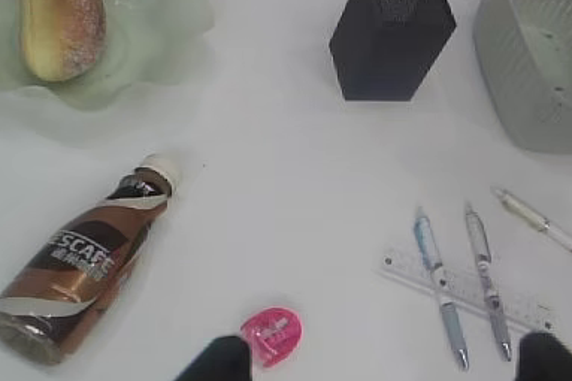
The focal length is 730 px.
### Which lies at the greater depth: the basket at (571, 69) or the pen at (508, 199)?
the basket

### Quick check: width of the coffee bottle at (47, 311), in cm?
5.3 centimeters

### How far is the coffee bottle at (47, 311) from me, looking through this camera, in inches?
17.7 inches

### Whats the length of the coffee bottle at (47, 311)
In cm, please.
16.5 centimeters

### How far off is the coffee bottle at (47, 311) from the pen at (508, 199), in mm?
412 millimeters

